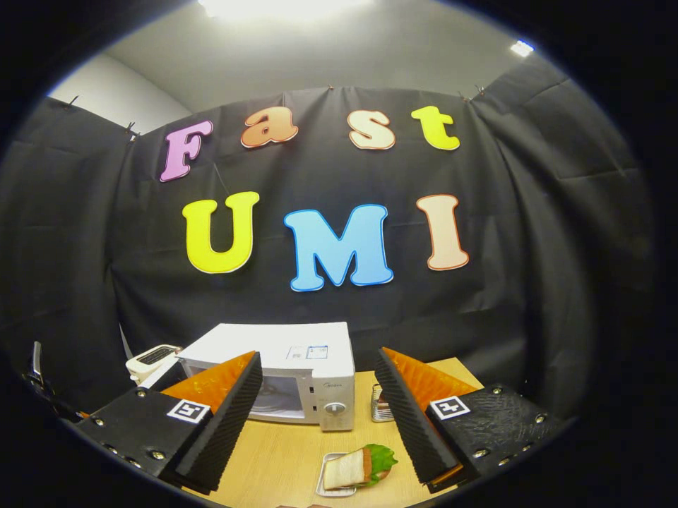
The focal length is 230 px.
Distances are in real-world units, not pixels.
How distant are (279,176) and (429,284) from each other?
0.68 metres

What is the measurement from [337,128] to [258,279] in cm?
69.9

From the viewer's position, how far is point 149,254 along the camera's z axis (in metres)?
0.65

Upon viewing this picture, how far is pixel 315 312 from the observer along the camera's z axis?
73.1 cm

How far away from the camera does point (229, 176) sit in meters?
0.71

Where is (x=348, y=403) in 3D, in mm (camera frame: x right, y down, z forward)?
(29, 344, 364)

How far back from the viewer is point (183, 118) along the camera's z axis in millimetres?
686

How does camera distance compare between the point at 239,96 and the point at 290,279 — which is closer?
the point at 290,279

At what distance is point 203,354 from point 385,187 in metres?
0.79

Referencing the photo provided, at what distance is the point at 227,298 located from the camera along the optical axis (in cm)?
70.4

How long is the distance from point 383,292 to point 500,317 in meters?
0.53

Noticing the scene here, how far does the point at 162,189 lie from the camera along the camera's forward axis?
669mm

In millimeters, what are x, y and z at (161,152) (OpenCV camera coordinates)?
(-764, -522, 665)

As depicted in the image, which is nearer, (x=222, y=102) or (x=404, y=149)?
(x=404, y=149)

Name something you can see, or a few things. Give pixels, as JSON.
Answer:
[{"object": "microwave", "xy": [287, 377]}]

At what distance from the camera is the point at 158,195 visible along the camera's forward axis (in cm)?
66.5

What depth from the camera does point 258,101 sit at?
0.72 meters
